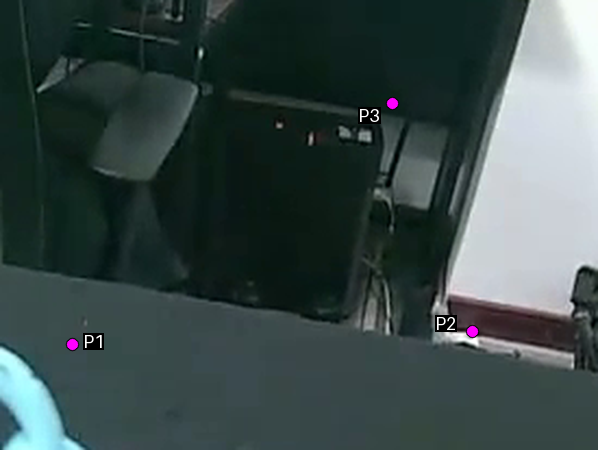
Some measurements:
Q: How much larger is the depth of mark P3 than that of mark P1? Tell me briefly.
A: From the viewpoint, mark P3 is farther than mark P1 by approximately 133.5cm.
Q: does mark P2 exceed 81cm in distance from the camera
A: yes
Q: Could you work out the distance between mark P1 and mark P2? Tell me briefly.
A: The distance separating mark P1 and mark P2 is roughly 156.7cm.
